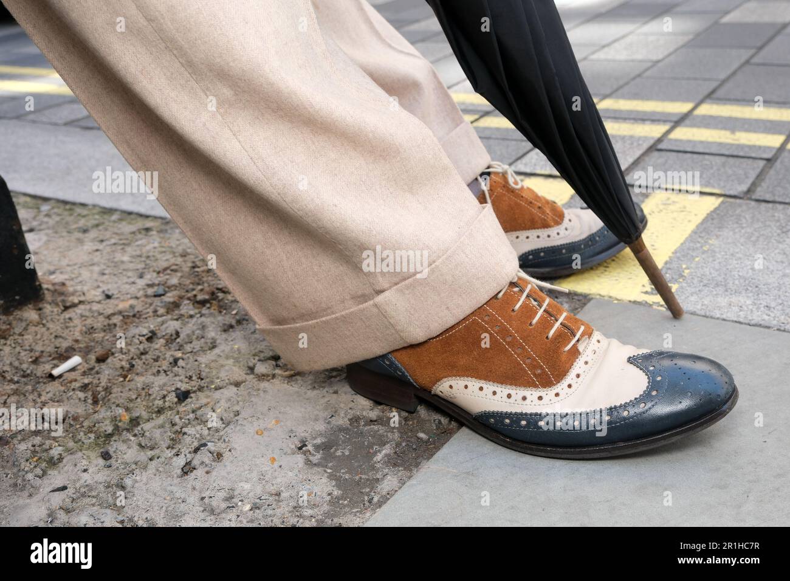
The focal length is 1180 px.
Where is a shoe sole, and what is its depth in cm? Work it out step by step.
Pixel: (415, 395)
Opposite edges: (352, 389), (713, 423)
Size in pixels = √((713 - 352)² + (423 - 389)²) = 363 px
True size ≈ 28.8 cm
Distance from the camera = focal length × true size / size in pixels = 1180 × 28.8 / 363 = 93.6 cm
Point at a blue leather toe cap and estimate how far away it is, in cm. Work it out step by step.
Pixel: (638, 415)
Opposite edges: (489, 427), (731, 379)
Size in pixels = √((731 - 489)² + (427 - 379)²) = 247 px
True size ≈ 18.4 cm
Distance from the camera = focal length × true size / size in pixels = 1180 × 18.4 / 247 = 87.9 cm
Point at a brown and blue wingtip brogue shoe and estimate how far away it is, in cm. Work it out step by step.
Pixel: (550, 380)
Opposite edges: (354, 364), (733, 402)
Size in pixels = √((733 - 354)² + (402 - 364)²) = 381 px
True size ≈ 29.0 cm
Distance from the camera = focal length × true size / size in pixels = 1180 × 29.0 / 381 = 89.8 cm
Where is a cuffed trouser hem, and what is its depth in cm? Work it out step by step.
Pixel: (405, 304)
Opposite edges: (289, 361), (514, 252)
Size in pixels = √((514 - 289)² + (361 - 252)²) = 250 px
True size ≈ 18.7 cm
Distance from the camera = focal length × true size / size in pixels = 1180 × 18.7 / 250 = 88.3 cm
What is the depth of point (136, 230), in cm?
135.9
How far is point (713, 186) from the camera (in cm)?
134.2
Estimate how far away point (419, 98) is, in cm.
109.7
